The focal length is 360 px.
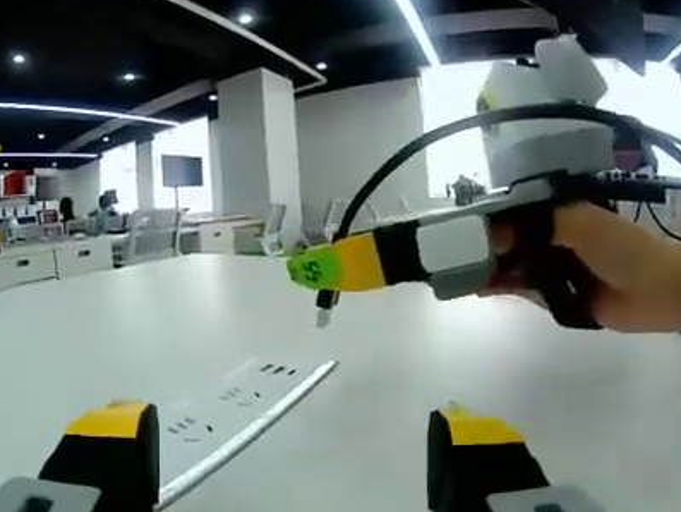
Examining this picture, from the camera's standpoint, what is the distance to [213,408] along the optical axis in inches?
7.52

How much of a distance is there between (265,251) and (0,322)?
2.89 metres

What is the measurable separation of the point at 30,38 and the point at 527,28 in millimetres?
5025

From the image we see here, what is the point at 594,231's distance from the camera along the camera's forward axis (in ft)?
0.46

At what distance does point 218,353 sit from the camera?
27.3 centimetres

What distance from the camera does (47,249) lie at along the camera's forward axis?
4.943 ft

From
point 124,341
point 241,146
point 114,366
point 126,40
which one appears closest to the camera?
point 114,366

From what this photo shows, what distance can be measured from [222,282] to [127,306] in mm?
171

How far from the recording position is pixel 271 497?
0.12 meters

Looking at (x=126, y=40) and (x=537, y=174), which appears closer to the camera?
(x=537, y=174)

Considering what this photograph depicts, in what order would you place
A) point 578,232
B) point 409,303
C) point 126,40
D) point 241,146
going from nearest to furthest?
point 578,232
point 409,303
point 126,40
point 241,146

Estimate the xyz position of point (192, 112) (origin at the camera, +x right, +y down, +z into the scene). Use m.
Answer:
(-2.316, -2.299, 5.144)

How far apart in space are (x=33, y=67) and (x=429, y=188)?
4982 mm

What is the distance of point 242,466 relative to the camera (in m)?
0.14

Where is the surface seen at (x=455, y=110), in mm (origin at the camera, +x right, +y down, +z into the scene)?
(1471, -1744, 4088)

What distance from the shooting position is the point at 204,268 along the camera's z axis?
67.8 cm

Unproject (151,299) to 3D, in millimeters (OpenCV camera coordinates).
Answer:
(-250, 62, 437)

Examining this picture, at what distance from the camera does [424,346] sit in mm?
284

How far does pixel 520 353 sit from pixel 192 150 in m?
6.09

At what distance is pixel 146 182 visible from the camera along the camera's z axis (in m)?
5.51

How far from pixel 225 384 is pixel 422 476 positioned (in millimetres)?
143

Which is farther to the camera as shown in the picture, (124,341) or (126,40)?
(126,40)

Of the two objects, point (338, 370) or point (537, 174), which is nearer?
point (537, 174)
